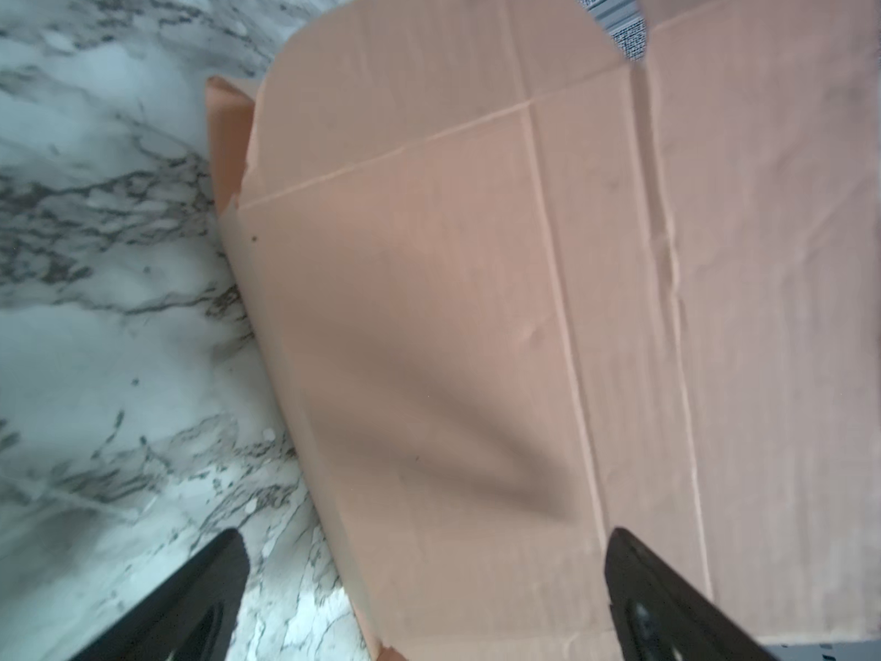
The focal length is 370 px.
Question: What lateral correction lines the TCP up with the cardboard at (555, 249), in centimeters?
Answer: right 3.5 cm

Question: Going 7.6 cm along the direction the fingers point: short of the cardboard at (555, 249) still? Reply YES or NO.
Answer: NO

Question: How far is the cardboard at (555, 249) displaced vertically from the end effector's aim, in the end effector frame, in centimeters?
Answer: up 6.4 cm

